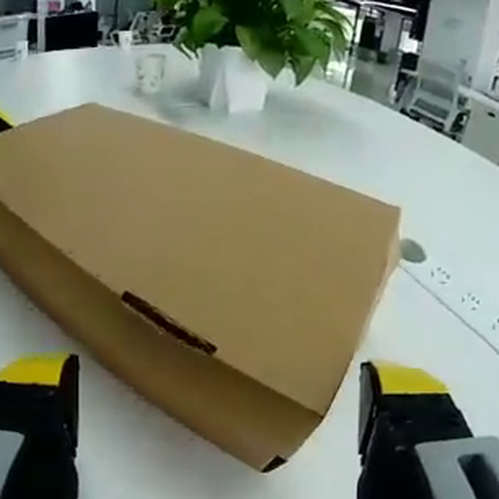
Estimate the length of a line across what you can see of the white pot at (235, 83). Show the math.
True span ≈ 13.3 cm
Edge pixels: (201, 78), (269, 82)
Apparent span = √((269 - 201)² + (82 - 78)²) = 68 px
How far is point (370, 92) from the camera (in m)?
4.490
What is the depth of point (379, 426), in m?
0.067
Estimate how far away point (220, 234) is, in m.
0.153
